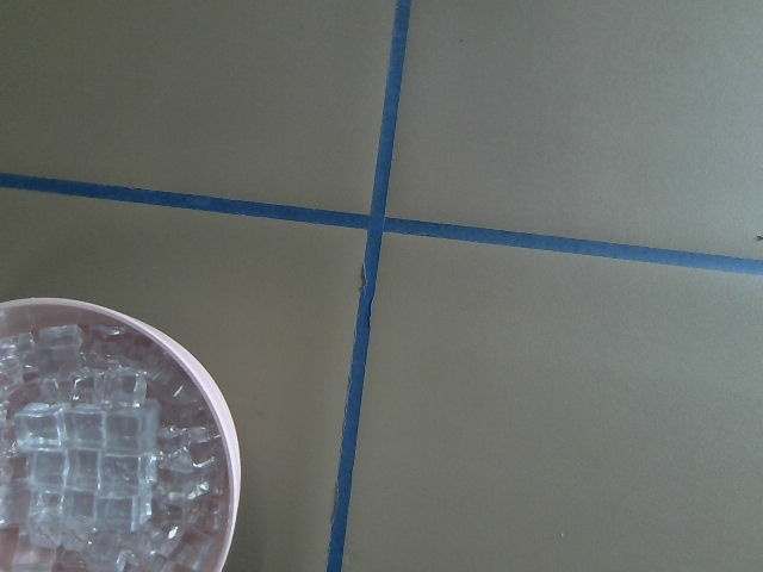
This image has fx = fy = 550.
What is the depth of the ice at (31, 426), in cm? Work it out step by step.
Physical size ≈ 2.6 cm
Edge pixels: (15, 428), (59, 424)
Size in the image = √((59 − 15)² + (428 − 424)²) = 44 px
Distance = focal length × physical size ÷ size in the image = 550 × 2.6 ÷ 44 = 32.5 cm
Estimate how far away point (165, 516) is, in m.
0.328
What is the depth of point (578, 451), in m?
0.377
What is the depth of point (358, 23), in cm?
38.3
